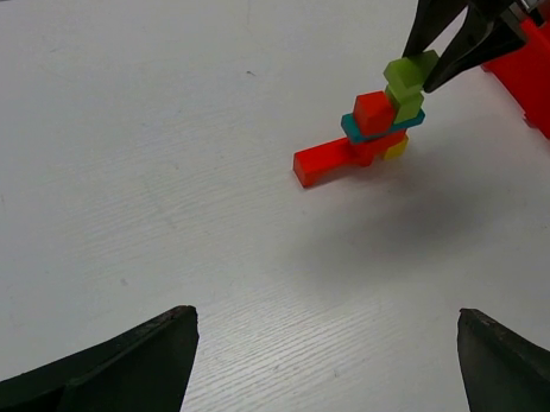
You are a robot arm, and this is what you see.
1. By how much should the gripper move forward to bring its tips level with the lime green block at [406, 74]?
It's 25.8 cm.
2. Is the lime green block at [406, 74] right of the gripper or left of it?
Right.
